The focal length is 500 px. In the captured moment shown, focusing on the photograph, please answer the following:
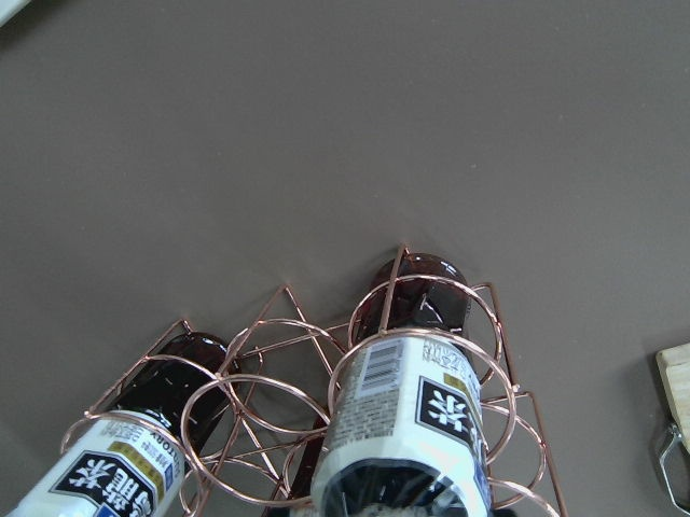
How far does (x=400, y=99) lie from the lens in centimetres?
28.4

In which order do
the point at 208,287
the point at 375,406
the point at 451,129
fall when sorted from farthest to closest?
the point at 208,287
the point at 451,129
the point at 375,406

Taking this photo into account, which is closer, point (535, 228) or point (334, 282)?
point (535, 228)

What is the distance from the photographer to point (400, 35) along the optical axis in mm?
269

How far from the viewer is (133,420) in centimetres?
29.4

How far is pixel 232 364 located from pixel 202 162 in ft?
0.503

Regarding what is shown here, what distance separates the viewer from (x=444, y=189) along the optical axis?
0.995ft

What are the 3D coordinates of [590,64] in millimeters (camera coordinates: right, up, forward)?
(129, 102, 263)

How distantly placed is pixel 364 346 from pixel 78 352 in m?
0.280

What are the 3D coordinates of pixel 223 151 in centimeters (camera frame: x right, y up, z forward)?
(-7.6, 6.6, 31.1)

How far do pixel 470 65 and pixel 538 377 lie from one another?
0.718 ft

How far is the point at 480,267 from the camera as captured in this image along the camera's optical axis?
0.323 meters

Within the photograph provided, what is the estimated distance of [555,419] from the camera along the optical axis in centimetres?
36.9

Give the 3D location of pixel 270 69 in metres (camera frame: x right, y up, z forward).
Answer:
(-0.044, 0.108, 0.286)

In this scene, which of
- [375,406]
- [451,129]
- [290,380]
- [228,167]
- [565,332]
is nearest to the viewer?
[375,406]

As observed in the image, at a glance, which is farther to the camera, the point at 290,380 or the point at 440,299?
the point at 290,380

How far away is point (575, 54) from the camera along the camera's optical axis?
262 mm

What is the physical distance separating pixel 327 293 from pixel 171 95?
160 mm

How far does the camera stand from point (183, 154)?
315 millimetres

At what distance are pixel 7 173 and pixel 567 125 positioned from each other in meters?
0.359

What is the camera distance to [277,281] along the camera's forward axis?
0.348 meters

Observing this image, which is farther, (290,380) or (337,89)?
(290,380)

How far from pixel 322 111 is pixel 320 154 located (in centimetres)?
2.6
